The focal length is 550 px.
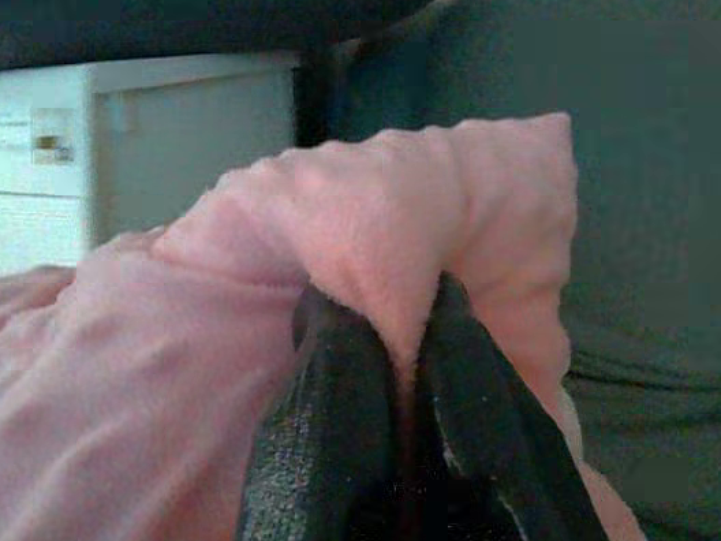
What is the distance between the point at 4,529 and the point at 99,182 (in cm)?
42.5

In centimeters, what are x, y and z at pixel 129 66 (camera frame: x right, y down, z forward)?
(-19.8, -17.4, 46.0)

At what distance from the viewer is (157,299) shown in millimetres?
104

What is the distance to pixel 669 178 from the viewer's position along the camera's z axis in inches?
22.49

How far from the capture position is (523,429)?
0.064 m

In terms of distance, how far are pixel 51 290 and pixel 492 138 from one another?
12.0cm

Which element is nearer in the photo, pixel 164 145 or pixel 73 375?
pixel 73 375

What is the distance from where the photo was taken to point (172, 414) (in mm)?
85

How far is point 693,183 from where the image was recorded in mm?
562

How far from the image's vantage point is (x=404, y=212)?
85 mm

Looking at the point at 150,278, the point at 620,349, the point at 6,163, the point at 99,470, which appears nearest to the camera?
the point at 99,470

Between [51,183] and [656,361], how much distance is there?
62.0 cm

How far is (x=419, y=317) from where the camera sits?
7.5 cm

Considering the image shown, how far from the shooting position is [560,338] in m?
0.129

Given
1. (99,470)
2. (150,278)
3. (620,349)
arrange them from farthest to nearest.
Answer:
1. (620,349)
2. (150,278)
3. (99,470)

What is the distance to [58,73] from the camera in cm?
44.9

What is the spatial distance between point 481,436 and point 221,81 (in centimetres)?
57.9

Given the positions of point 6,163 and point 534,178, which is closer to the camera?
point 534,178

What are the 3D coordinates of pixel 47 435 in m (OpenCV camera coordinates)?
(-0.048, 0.025, 0.084)

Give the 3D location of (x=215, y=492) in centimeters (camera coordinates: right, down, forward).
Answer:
(-2.0, 3.1, 7.7)

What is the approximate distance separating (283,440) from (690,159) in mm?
619

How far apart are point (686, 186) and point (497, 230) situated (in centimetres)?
54.2

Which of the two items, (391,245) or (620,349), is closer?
(391,245)
